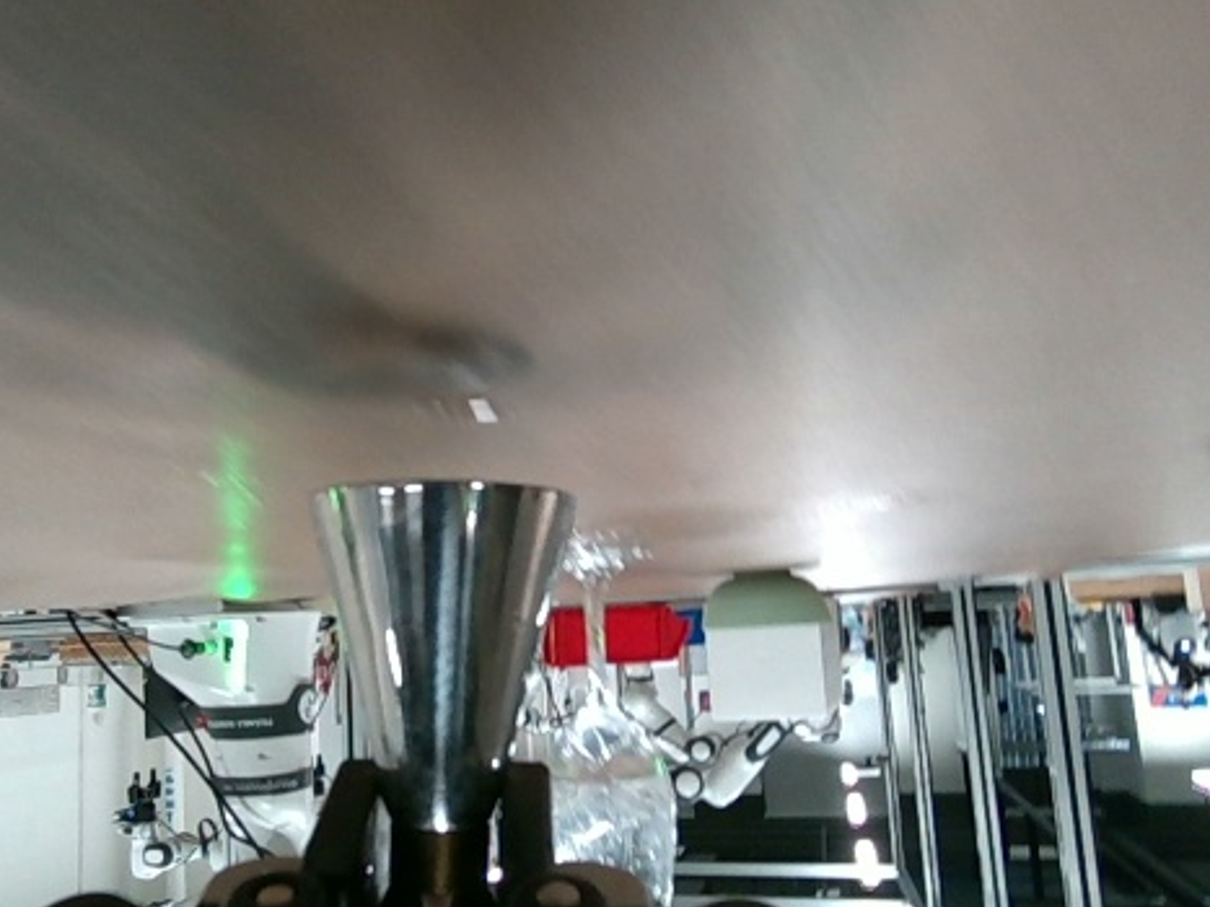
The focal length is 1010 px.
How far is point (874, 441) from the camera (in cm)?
24.4
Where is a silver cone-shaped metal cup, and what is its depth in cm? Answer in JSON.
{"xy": [446, 563], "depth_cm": 13.4}
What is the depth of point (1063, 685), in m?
1.527
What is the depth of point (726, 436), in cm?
22.5
